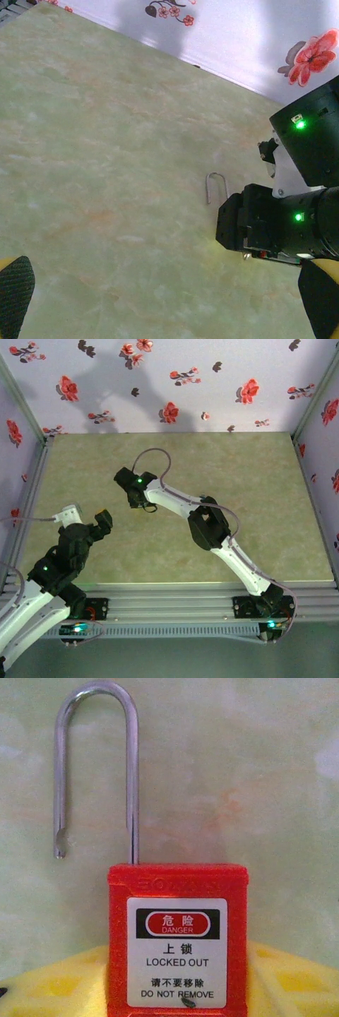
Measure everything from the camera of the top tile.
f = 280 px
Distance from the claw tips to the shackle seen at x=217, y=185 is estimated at 312 millimetres.
